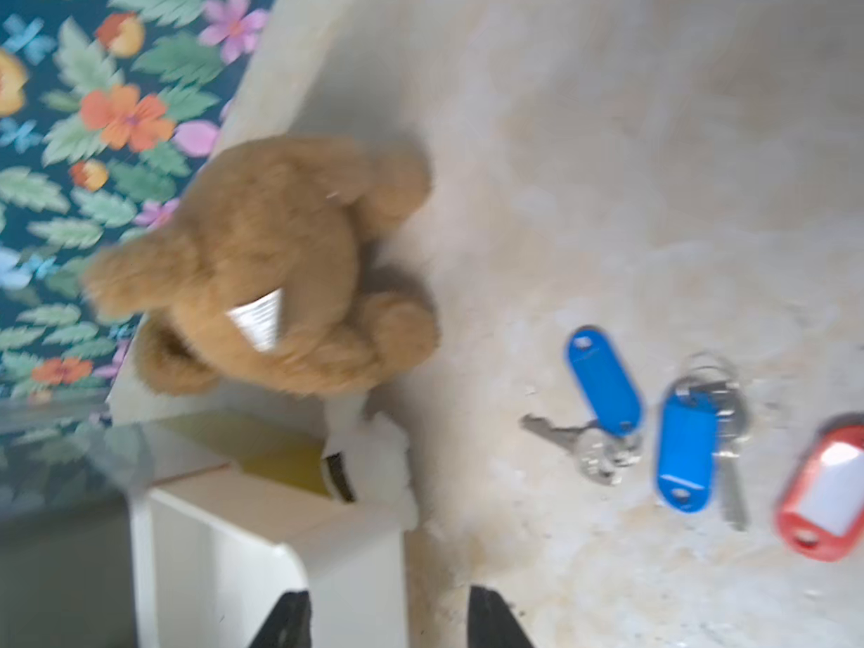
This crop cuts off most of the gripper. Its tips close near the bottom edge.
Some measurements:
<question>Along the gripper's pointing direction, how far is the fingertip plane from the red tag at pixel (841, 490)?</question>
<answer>Approximately 65 millimeters.</answer>
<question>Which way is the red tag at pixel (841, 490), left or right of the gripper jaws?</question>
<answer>Right.</answer>
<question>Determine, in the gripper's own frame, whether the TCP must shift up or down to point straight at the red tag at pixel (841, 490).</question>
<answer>Down.</answer>
